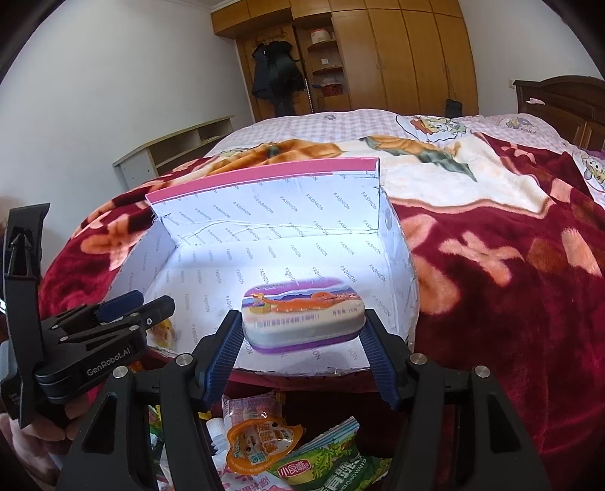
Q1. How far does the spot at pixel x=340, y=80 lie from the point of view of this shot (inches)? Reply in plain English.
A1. 91.8 inches.

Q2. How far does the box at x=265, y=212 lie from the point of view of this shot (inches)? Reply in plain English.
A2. 9.5 inches.

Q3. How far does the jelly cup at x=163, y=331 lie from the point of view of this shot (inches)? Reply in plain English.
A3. 6.8 inches.

